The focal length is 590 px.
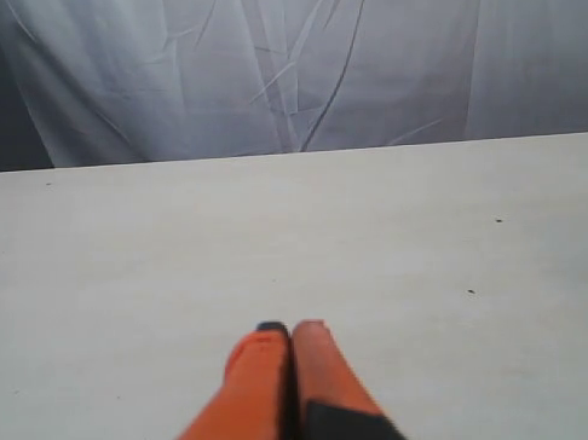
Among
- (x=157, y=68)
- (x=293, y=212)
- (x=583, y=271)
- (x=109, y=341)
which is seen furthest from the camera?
(x=157, y=68)

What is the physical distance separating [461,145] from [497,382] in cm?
40.3

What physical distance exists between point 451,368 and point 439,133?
0.54 m

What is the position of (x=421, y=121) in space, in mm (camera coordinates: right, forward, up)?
(184, 858, 142)

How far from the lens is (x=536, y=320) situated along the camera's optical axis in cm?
43.5

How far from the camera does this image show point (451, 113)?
0.86 m

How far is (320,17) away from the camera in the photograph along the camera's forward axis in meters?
0.76

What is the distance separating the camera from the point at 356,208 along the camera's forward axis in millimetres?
587

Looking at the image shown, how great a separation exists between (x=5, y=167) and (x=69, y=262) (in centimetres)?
60.7

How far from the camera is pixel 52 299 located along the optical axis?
46.6 cm

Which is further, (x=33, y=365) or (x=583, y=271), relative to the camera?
(x=583, y=271)

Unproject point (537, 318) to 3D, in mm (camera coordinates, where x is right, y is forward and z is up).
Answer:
(176, 437, -71)

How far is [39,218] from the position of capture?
22.80 inches

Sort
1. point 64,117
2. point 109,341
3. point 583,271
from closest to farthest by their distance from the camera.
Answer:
point 109,341, point 583,271, point 64,117

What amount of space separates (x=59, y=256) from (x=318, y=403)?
0.48 m

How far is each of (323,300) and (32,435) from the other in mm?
215

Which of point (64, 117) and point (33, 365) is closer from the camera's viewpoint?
point (33, 365)

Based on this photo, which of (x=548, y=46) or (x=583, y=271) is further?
(x=548, y=46)

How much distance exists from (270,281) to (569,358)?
22.0cm

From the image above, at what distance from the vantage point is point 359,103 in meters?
0.83

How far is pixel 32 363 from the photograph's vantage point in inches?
15.87

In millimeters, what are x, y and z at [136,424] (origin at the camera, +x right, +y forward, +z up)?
(-94, 357, -121)

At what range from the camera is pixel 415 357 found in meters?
0.40
